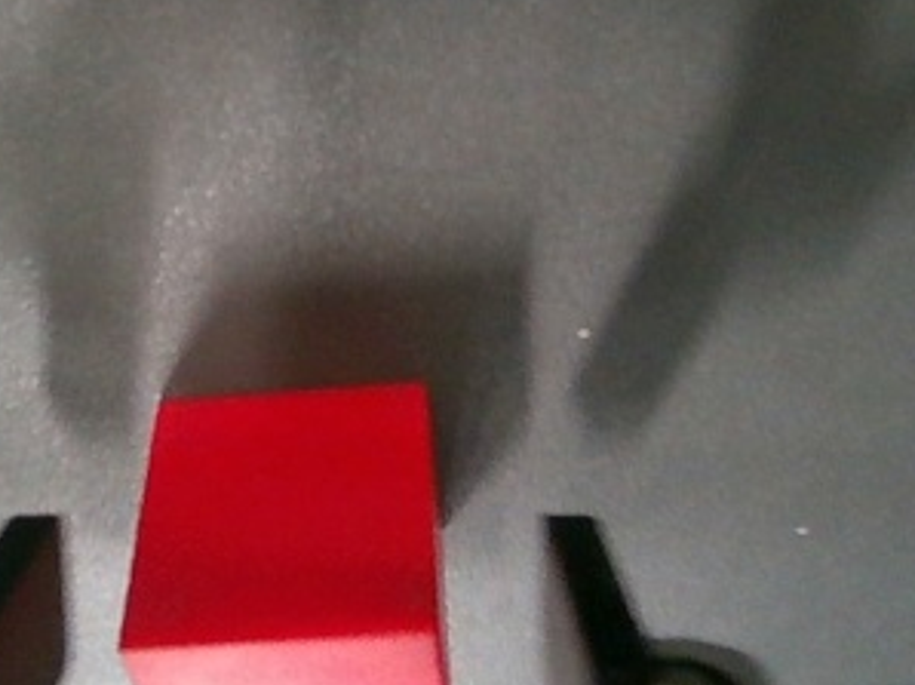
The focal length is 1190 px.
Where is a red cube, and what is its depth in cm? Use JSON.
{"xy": [280, 625], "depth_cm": 12.5}
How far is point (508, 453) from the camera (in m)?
0.158
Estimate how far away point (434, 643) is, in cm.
12.3
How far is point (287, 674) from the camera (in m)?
0.127
